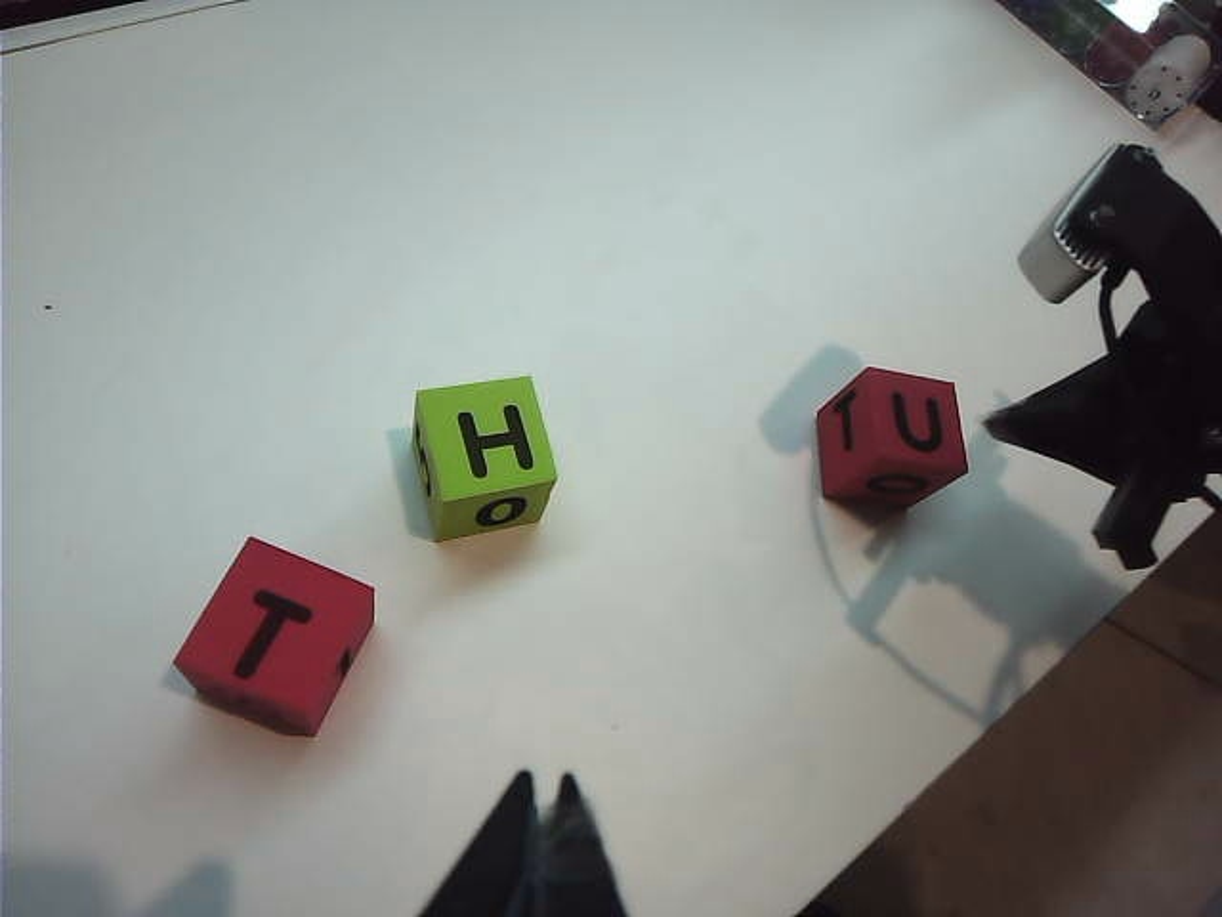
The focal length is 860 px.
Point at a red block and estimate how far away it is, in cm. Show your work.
Location: (270, 650)
Endpoints: (237, 712), (313, 564)
Size in pixels = sqrt((313 - 237)^2 + (712 - 564)^2) = 166 px
Physical size: about 6.4 cm
Depth = focal length * physical size / size in pixels = 860 * 6.4 / 166 = 33.2 cm
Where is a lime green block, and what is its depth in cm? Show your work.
Location: (485, 463)
Endpoints: (469, 384), (498, 529)
Size in pixels = sqrt((498 - 469)^2 + (529 - 384)^2) = 148 px
Physical size: about 6.7 cm
Depth = focal length * physical size / size in pixels = 860 * 6.7 / 148 = 38.9 cm
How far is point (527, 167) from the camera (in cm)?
49.7
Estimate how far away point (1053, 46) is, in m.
0.69
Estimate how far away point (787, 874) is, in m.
0.37
